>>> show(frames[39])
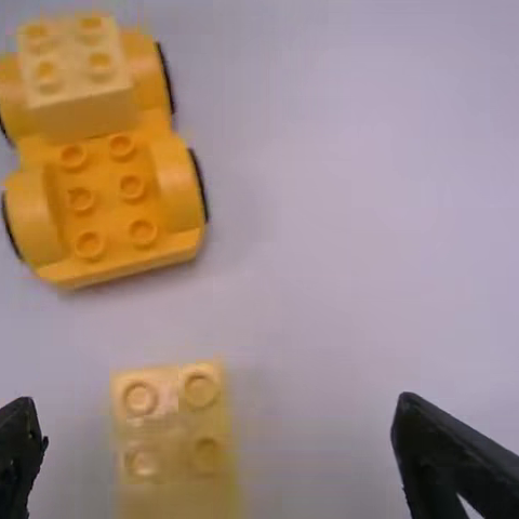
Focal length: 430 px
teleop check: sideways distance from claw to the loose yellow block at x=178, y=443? 1 cm left or so.
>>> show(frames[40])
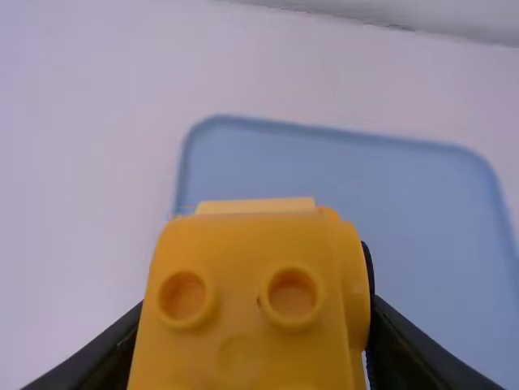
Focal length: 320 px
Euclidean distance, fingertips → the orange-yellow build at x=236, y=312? Something like 3 cm.
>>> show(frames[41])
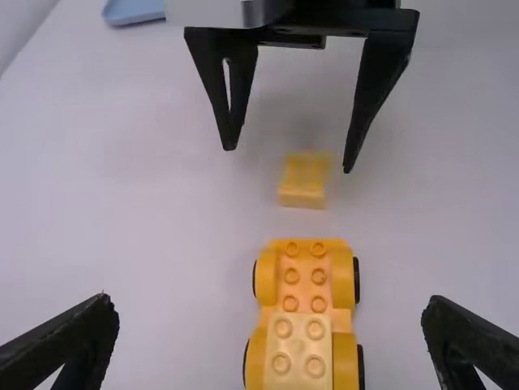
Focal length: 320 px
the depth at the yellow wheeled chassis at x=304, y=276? Looks like 18 cm.
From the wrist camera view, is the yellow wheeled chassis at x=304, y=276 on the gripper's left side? nope
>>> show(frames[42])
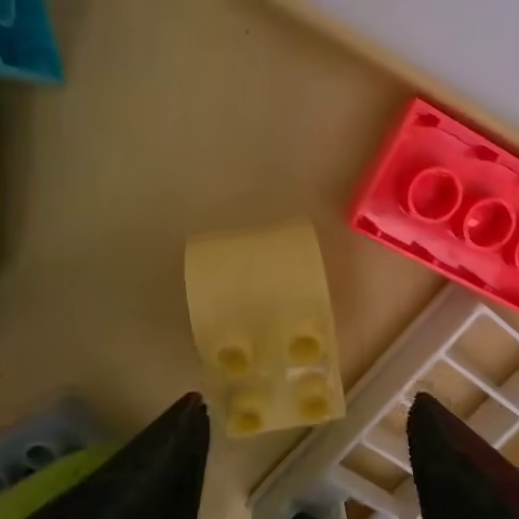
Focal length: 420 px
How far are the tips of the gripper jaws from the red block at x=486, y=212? The gap is 7 cm.
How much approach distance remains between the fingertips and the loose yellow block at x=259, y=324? The loose yellow block at x=259, y=324: 1 cm.
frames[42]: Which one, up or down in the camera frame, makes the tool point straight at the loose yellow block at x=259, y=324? The answer is up.
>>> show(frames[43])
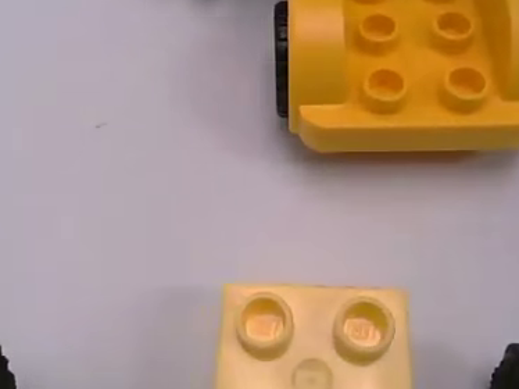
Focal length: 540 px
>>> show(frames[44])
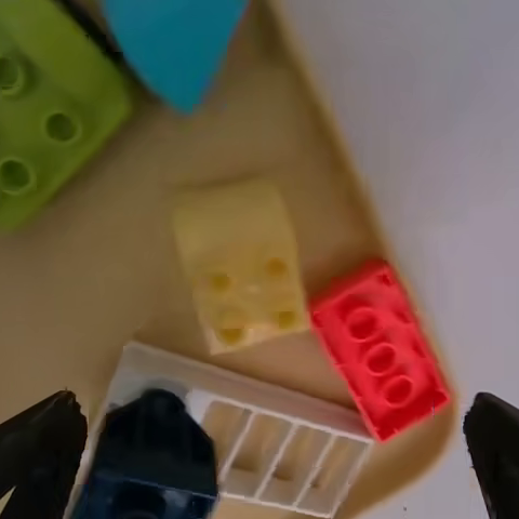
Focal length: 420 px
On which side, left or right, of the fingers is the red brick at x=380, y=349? Right, I think.
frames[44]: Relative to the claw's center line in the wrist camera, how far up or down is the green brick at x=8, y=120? Go 6 cm up.
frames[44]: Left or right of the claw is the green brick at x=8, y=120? Left, as far as I can tell.
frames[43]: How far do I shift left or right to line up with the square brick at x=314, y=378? Close to 1 cm right.
